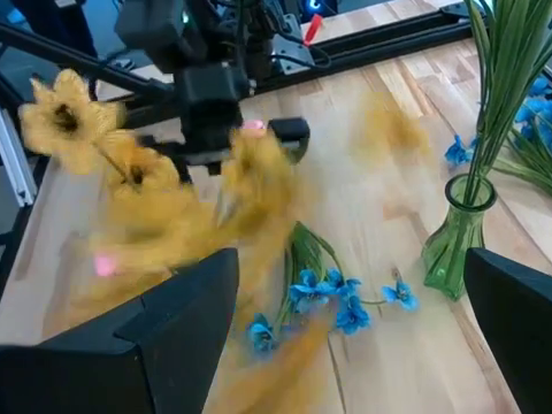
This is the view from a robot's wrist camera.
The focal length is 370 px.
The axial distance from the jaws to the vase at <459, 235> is 17.4 centimetres.
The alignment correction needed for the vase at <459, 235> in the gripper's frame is 9.7 centimetres to the right and 7.3 centimetres down.
